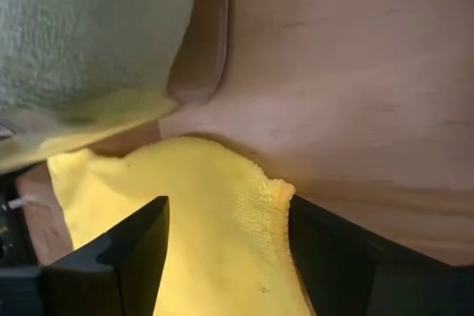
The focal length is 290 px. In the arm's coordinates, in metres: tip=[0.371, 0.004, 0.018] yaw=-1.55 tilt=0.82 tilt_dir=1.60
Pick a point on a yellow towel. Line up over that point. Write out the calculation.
Yellow towel: at (229, 276)
Going straight down, the gripper lands at: (256, 193)
Error right in the image ≈ -0.012 m
Error up in the image ≈ -0.053 m
Image right, in the arm's axes = (cos(yaw), sin(yaw)) = (cos(-1.55), sin(-1.55)) = (0.021, -1.000)
Image up, in the arm's axes = (-sin(yaw), cos(yaw)) = (1.000, 0.021)
Move = error right × image right + error up × image up = -0.012 × (0.021, -1.000) + (-0.053) × (1.000, 0.021) = (-0.053, 0.011) m
New position = tip + move = (0.371, 0.004) + (-0.053, 0.011) = (0.318, 0.015) m
Distance to move = √((-0.053)² + 0.011²) = 0.054 m
Already lined up (within 0.02 m)? 0.054 ≥ 0.02, so no
